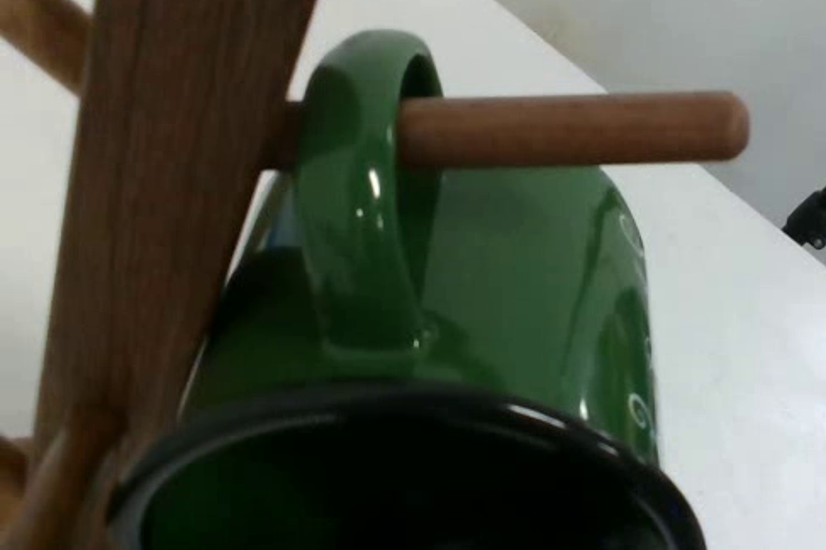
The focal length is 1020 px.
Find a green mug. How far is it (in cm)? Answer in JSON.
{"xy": [390, 291], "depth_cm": 13.7}
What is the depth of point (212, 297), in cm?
15.5
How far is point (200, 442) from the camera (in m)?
0.140
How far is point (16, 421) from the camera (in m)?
0.366
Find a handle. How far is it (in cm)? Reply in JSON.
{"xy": [345, 173], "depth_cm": 13.0}
